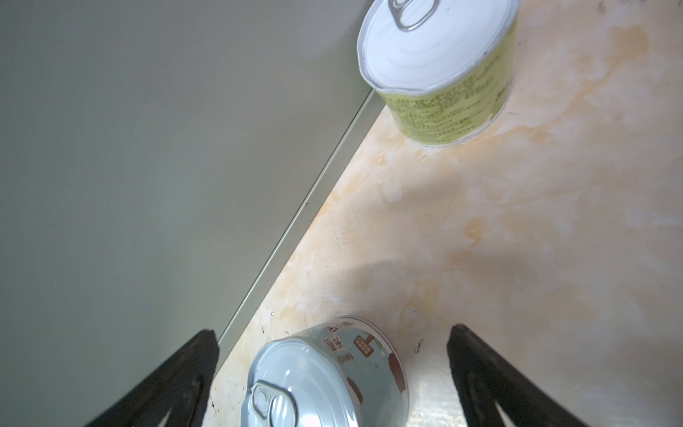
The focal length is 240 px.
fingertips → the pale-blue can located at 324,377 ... 3 centimeters
